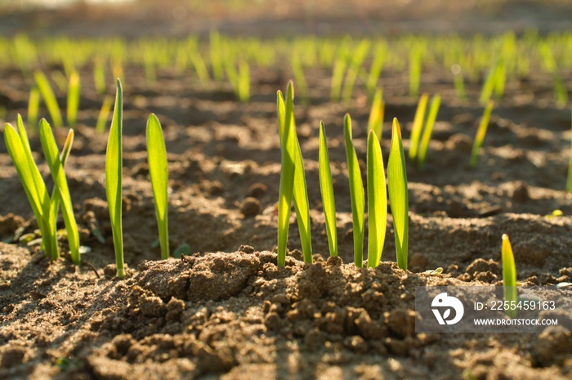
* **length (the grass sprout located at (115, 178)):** 90 mm
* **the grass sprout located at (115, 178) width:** 7 mm
